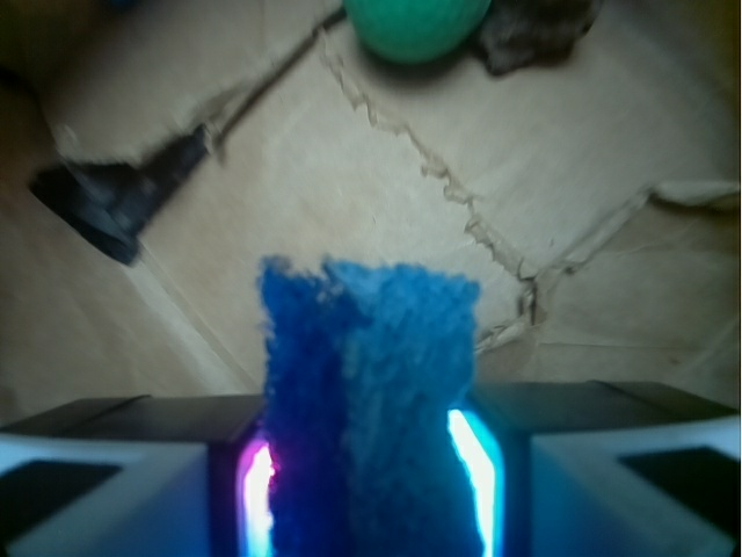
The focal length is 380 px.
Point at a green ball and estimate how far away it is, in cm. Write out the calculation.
Position in the image: (408, 31)
Edge pixels: (356, 31), (472, 31)
Size in the image = 472 − 356 = 116 px
Physical size ≈ 3.1 cm
Distance from the camera = focal length × physical size / size in the image = 380 × 3.1 / 116 = 10.2 cm
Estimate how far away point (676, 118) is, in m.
0.10
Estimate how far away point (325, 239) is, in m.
0.12
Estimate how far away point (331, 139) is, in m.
0.12
